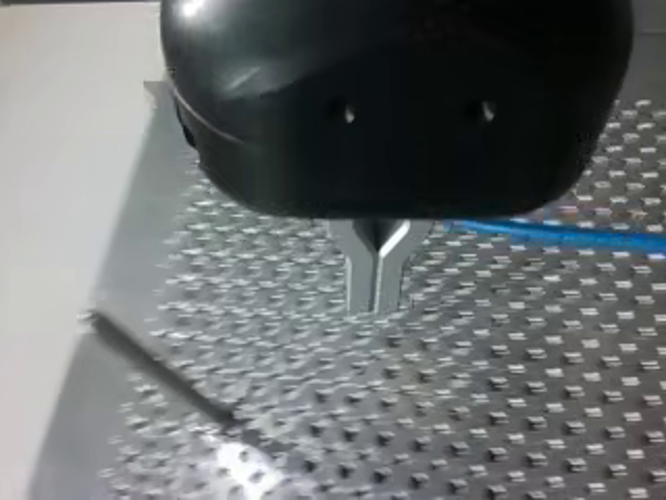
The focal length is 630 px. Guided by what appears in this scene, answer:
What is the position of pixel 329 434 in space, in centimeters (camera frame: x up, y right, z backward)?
(-10.7, -0.2, -36.6)

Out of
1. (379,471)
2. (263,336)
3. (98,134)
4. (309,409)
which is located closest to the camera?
(379,471)

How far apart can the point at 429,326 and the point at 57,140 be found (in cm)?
34.8

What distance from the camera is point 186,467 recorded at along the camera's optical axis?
370 millimetres

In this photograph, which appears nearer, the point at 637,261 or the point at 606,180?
the point at 637,261

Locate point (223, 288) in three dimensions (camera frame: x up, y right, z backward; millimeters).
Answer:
(-26, -74, -424)

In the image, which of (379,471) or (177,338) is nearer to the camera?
(379,471)

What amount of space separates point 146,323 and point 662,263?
327 mm

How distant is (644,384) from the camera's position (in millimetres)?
351

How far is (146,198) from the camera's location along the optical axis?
0.472 m

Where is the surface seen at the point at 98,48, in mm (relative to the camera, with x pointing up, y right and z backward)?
(180, -210, -573)

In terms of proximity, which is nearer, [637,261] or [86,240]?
[637,261]

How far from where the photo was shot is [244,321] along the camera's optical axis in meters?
0.410

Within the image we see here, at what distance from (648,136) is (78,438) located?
0.417 metres

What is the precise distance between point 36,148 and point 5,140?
0.111 ft

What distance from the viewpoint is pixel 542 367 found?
36.4 cm

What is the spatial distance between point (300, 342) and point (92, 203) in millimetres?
207

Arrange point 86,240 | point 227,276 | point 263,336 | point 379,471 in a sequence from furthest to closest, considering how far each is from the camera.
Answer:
1. point 86,240
2. point 227,276
3. point 263,336
4. point 379,471

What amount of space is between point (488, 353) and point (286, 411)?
0.410 ft

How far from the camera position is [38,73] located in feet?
1.864

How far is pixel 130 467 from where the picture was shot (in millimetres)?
376

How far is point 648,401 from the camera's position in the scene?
1.138 feet

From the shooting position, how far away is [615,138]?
0.431m
